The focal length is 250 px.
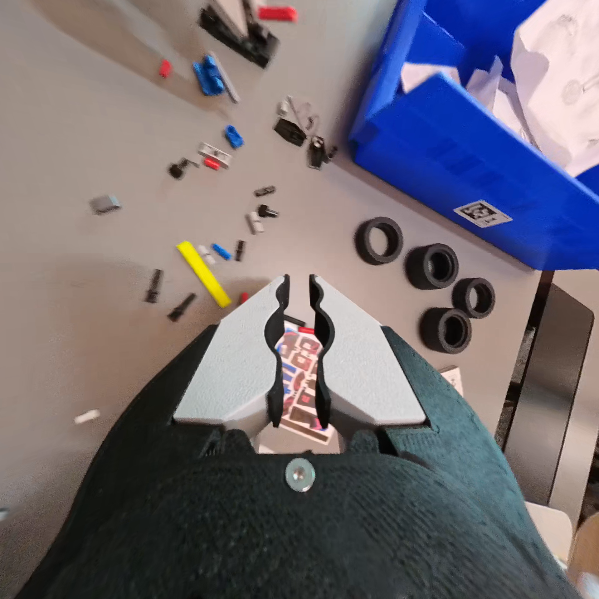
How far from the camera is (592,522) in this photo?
0.180 metres

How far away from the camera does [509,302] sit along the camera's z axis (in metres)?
0.287

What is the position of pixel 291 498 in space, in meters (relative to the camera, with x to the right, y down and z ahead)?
(-0.002, 0.037, 0.046)

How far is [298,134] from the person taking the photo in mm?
214

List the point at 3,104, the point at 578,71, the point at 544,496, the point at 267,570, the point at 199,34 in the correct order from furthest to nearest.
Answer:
1. the point at 544,496
2. the point at 578,71
3. the point at 199,34
4. the point at 3,104
5. the point at 267,570

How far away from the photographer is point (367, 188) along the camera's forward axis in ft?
0.777

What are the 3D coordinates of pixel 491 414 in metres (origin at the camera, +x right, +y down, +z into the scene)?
(0.209, 0.125, 0.274)

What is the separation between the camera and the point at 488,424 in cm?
27.2

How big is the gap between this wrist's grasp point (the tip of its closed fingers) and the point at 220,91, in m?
0.165

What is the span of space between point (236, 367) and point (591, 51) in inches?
15.49

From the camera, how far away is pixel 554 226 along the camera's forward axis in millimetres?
212

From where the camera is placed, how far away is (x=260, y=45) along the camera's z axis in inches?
8.11

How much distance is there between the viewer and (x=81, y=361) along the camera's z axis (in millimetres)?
168

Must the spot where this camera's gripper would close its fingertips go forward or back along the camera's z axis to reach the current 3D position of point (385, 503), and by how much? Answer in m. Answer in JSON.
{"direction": "back", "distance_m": 0.107}

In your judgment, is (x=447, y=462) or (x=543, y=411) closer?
(x=447, y=462)

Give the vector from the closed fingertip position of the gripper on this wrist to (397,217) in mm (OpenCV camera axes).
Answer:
(96, -66, 93)

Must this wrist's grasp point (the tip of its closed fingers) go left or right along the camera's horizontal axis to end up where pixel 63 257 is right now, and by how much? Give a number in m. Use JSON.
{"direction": "left", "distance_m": 0.156}

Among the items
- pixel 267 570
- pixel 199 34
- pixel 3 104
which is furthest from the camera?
pixel 199 34

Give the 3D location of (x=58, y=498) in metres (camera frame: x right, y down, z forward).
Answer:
(-0.155, 0.128, 0.162)

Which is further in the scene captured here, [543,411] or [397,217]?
[543,411]

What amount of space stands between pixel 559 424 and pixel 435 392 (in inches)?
15.20

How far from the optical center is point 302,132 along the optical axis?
0.213 metres

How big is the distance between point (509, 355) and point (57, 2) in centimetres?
49.2

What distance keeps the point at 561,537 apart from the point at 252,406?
467 millimetres

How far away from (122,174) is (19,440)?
18.5 cm

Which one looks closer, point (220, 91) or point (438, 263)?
point (220, 91)

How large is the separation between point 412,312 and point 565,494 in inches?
12.35
